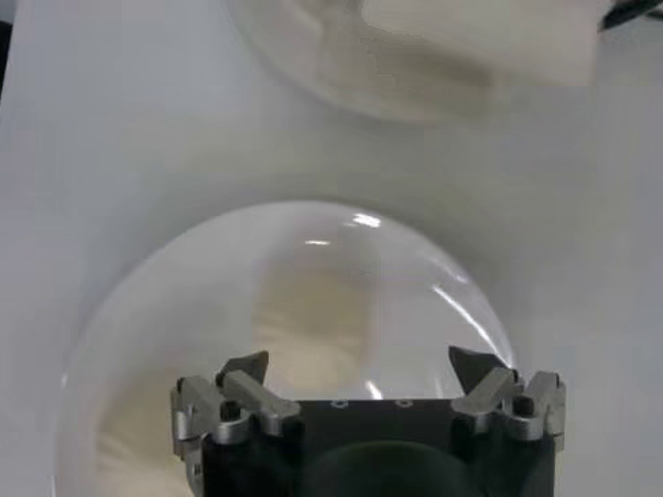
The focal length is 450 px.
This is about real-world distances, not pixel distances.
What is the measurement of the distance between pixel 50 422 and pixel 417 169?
0.31 metres

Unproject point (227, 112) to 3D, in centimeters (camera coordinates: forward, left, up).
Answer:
(31.8, 7.4, 9.6)

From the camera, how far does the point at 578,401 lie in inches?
13.43

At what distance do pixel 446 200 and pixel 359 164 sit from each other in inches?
2.79

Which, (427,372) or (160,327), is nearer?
(160,327)

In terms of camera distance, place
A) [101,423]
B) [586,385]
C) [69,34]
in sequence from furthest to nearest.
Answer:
1. [586,385]
2. [69,34]
3. [101,423]

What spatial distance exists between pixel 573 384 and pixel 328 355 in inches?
7.72

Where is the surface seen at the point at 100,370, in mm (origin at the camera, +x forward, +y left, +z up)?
(281, 145, -77)

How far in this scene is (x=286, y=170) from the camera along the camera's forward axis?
1.054 feet

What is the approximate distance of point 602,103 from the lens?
354 millimetres

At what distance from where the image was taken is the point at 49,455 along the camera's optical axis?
0.957ft

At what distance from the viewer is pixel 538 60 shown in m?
0.14

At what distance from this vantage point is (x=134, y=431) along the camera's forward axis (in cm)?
28.8

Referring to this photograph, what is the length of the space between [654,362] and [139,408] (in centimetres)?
39.0

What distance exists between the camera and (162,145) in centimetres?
31.1

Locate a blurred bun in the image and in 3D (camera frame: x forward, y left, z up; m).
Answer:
(312,323), at (0.312, 0.013, -0.052)

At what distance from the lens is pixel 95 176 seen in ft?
1.00

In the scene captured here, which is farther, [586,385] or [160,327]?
[586,385]
